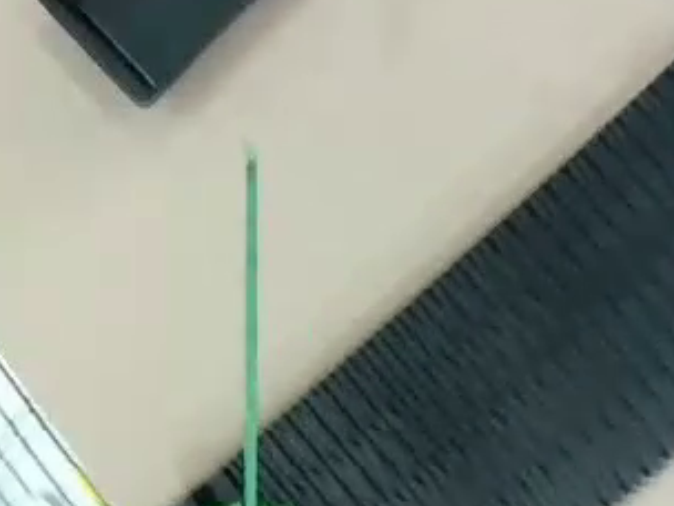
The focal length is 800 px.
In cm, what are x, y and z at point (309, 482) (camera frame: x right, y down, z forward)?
(-1.6, 14.4, 48.5)

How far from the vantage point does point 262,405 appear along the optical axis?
51.5cm

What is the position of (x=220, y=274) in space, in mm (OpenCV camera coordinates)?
(-77, 14, 524)

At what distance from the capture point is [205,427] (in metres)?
0.521

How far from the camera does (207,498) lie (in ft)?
1.617

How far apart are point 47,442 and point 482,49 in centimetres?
51.3

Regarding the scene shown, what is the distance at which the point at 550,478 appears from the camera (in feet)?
1.509

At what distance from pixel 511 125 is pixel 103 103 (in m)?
0.281

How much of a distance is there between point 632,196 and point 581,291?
6.6cm

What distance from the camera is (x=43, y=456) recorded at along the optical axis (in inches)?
27.12

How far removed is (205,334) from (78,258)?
0.359 feet

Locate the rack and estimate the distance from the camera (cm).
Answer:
[570, 369], 46.1 cm

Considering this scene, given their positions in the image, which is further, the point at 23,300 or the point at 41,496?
the point at 41,496

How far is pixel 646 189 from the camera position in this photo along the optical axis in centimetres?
45.7

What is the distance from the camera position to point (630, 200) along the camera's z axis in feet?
1.504

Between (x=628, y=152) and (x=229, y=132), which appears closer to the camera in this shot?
(x=628, y=152)

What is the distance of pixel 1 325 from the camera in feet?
1.816

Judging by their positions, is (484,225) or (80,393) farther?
(80,393)
